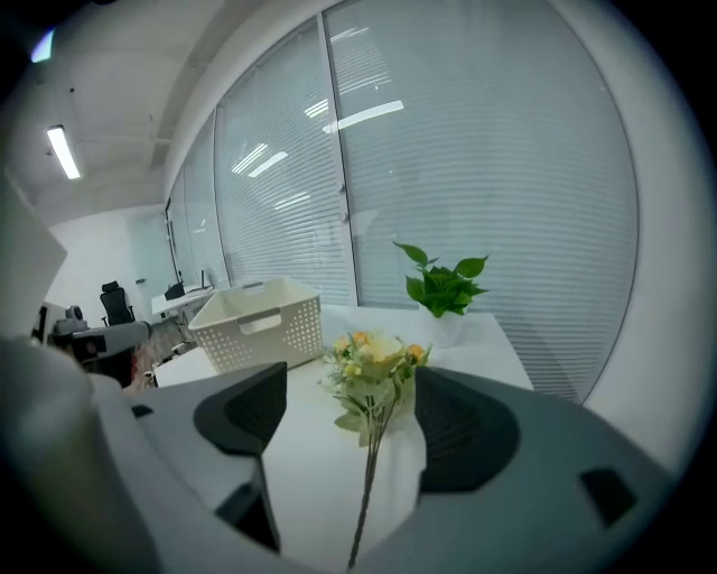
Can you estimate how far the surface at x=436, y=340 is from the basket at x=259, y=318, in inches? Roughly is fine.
14 in
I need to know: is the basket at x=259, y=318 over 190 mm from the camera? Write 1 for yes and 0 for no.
1
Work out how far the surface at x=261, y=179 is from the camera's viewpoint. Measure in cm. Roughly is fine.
73 cm
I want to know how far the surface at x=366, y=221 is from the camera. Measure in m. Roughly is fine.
0.55 m
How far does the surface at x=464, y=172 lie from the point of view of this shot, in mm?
370 mm
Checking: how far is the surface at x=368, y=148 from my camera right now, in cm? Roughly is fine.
47 cm
